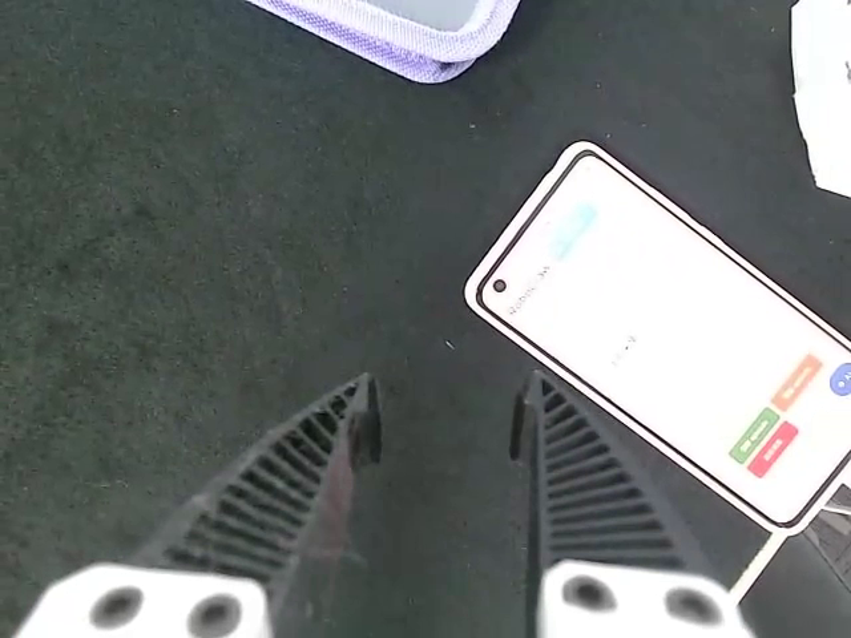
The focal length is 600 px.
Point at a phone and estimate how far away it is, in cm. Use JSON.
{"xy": [665, 386], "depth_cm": 23.7}
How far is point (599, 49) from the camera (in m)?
0.233
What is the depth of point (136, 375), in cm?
23.9
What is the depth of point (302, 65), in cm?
23.2
